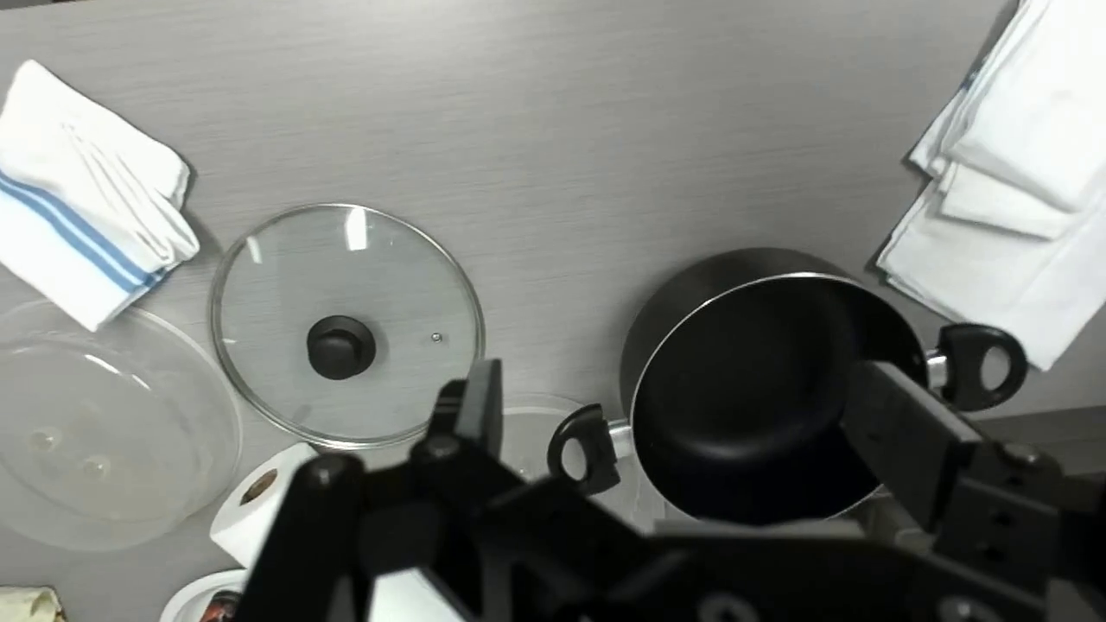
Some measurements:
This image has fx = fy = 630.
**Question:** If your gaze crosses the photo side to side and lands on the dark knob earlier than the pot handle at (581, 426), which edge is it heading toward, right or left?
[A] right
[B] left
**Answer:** A

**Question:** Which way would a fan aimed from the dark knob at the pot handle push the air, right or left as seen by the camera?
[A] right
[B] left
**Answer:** A

